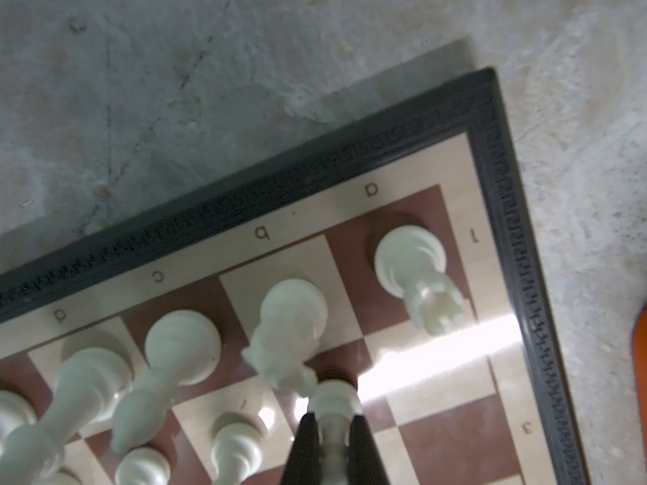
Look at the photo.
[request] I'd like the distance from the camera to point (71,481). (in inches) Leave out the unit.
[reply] 4.6
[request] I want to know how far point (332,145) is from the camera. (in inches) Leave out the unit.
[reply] 3.5
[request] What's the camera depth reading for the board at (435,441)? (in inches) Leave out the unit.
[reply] 4.4
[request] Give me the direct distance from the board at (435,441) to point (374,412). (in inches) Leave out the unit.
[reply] 0.9
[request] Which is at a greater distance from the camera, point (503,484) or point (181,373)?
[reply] point (503,484)
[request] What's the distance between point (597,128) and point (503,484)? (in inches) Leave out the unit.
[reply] 4.2
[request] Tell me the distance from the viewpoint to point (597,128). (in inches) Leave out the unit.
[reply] 3.9
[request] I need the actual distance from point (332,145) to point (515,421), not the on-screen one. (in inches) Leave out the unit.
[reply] 3.8
